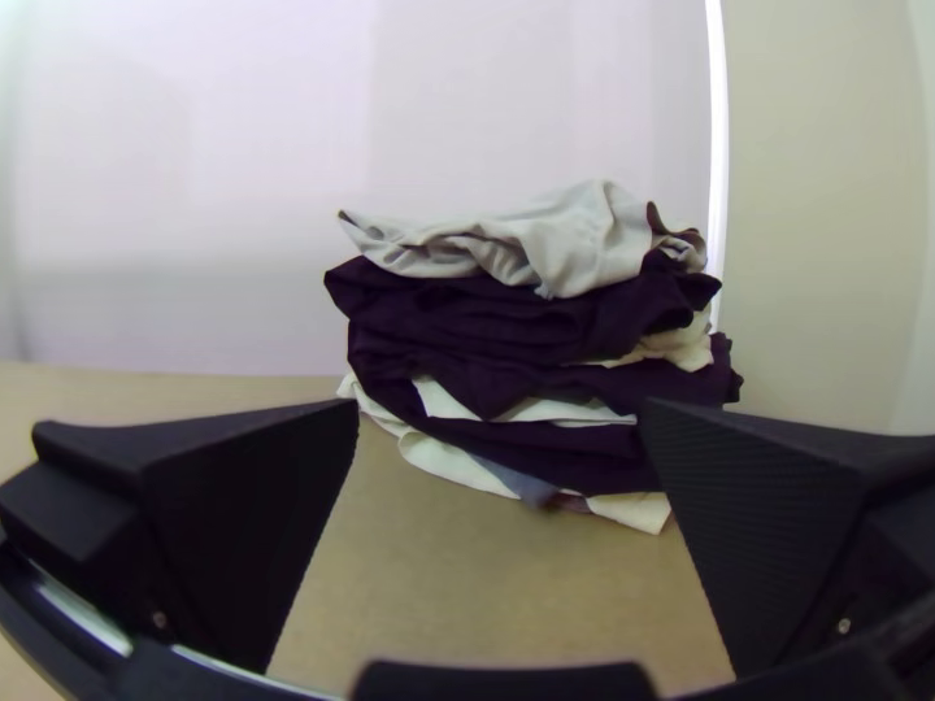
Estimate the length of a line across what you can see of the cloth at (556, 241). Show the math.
Physical size ≈ 23.1 cm
Endpoints: (376, 264), (665, 228)
Size in the image = √((665 - 376)² + (264 - 228)²) = 291 px
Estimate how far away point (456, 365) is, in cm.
32.5
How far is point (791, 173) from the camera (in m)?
0.523
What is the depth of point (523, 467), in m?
0.293
